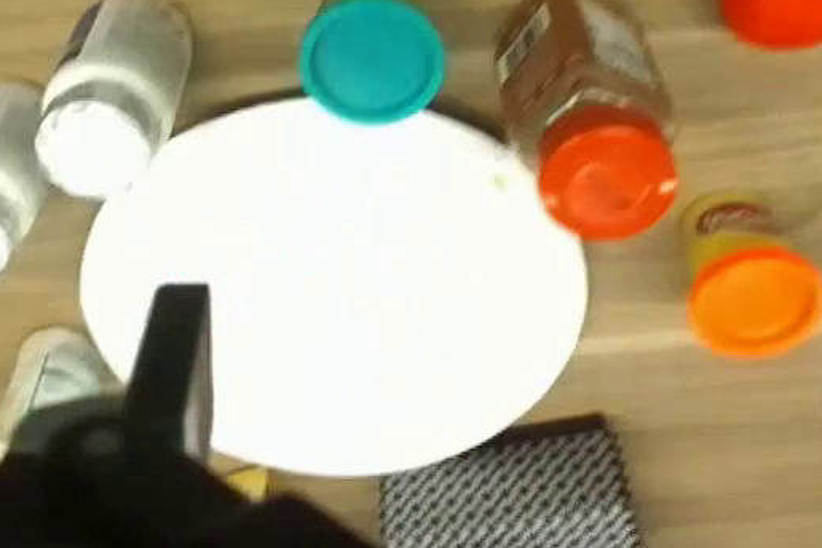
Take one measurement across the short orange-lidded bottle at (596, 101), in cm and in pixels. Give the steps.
Physical span: about 5.3 cm
Edges: (509, 138), (660, 76)
Span in pixels = sqrt((660 - 509)^2 + (138 - 76)^2) = 163 px
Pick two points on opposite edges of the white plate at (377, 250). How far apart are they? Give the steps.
Physical span: about 22.0 cm
Edges: (84, 262), (584, 317)
Span in pixels = sqrt((584 - 84)^2 + (317 - 262)^2) = 503 px
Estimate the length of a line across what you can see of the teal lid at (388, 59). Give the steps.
Physical span: about 5.1 cm
Edges: (299, 59), (446, 59)
Span in pixels = 446 - 299 = 147 px
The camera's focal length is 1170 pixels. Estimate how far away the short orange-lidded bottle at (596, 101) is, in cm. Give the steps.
Depth = focal length * physical span / span in pixels = 1170 * 5.3 / 163 = 38.0 cm
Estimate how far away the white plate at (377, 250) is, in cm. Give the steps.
Depth = focal length * physical span / span in pixels = 1170 * 22.0 / 503 = 51.2 cm
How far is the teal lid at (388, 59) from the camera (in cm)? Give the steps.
Depth = focal length * physical span / span in pixels = 1170 * 5.1 / 147 = 40.6 cm
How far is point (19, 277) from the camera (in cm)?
54.2
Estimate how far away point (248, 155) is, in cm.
48.7
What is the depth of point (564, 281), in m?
0.51
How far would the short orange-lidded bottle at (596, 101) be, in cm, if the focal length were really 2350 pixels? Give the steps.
Depth = focal length * physical span / span in pixels = 2350 * 5.3 / 163 = 76.4 cm
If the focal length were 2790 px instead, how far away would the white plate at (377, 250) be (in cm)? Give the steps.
Depth = focal length * physical span / span in pixels = 2790 * 22.0 / 503 = 122.0 cm
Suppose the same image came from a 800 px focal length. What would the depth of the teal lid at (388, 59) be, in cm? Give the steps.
Depth = focal length * physical span / span in pixels = 800 * 5.1 / 147 = 27.8 cm
